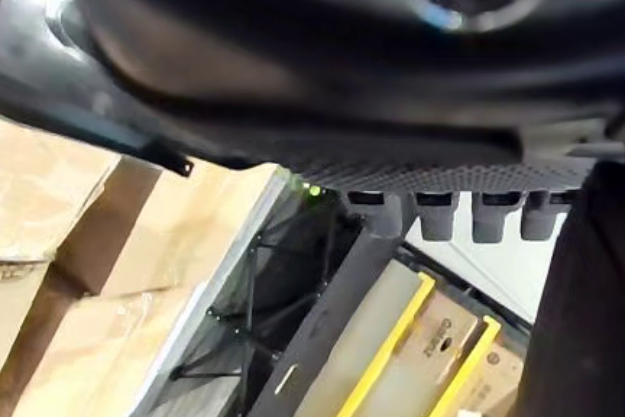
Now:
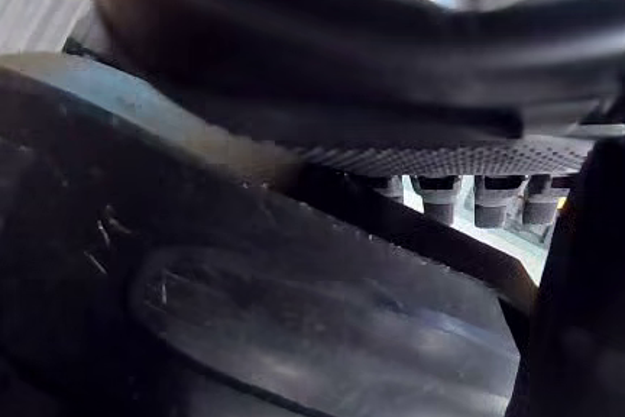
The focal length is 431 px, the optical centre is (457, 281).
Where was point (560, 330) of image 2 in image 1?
on the gripper
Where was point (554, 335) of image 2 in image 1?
on the gripper
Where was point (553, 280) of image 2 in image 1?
on the gripper
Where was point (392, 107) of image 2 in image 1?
on the gripper
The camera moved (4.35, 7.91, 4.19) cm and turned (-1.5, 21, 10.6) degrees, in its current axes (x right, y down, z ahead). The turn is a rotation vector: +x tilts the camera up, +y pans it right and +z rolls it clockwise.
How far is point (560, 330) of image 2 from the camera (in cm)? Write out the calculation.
In image 1: it moves with the camera, so can't triangulate
Depth by eye ~ 5.9 cm
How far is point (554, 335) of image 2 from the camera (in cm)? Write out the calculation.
In image 1: it moves with the camera, so can't triangulate
Depth by eye ~ 6.0 cm
